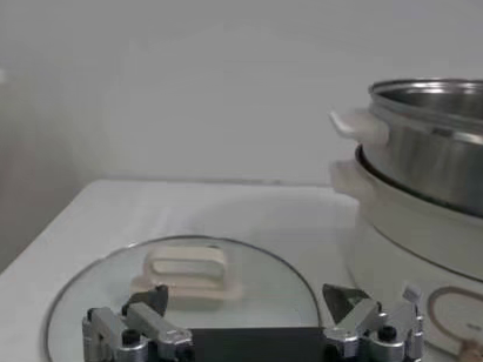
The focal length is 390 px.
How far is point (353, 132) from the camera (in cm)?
36.4
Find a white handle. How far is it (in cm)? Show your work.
Position in the image: (357, 126)
Edges: (334, 127), (388, 127)
Apparent span = 388 − 334 = 54 px
Physical span ≈ 4.8 cm
Distance from the camera = focal length × physical span ÷ apparent span = 390 × 4.8 ÷ 54 = 34.7 cm
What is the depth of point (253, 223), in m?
0.60
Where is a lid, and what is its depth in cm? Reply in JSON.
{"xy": [250, 290], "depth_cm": 44.5}
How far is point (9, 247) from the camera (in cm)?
83.9
